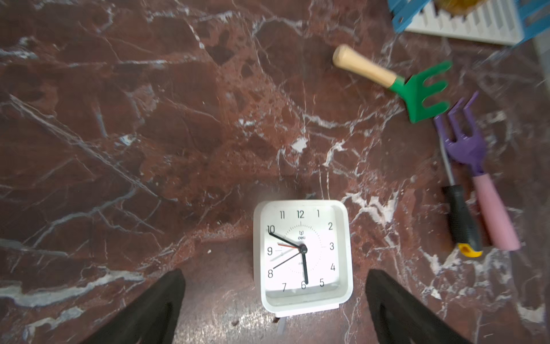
<question>Does the extended centerline of the gripper come within 27 mm of the alarm?</question>
<answer>no</answer>
<question>does the gripper need to shift right to line up with the pink handle</question>
<answer>yes</answer>
<question>Along the approach direction, how far is the pink handle past the fingertips (millimetres)?</question>
<answer>139 mm</answer>
<question>Determine if the end effector, advanced 31 mm along its pointing direction, would still be short of the alarm.</question>
<answer>yes</answer>
